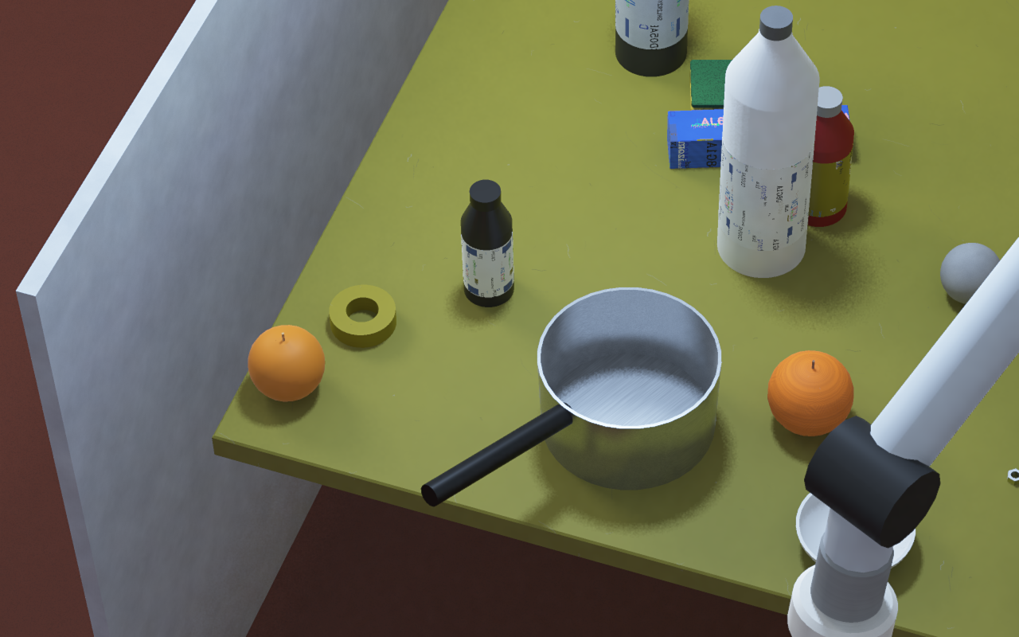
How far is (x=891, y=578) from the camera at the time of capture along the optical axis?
8.655 ft

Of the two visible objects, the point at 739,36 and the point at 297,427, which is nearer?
the point at 297,427

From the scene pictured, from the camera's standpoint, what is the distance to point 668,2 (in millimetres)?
2985

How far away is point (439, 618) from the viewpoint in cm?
356.0

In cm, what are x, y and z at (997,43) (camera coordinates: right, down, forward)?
(51.6, -29.1, 308.4)

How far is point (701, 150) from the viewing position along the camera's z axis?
2.955 meters

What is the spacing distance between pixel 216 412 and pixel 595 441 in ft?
2.310

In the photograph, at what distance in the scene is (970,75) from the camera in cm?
305.4

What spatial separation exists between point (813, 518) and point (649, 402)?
0.673 ft

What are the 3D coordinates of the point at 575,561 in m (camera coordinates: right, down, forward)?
(0.081, 0.301, 3.611)

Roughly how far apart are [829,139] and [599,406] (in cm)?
34.8

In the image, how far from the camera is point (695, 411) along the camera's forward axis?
8.706 ft

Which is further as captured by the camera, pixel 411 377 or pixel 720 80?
pixel 720 80

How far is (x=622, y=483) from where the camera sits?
8.864ft

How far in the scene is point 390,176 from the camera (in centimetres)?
297.6

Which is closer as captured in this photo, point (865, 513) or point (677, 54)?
point (865, 513)

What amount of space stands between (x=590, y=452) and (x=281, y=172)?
0.714 metres
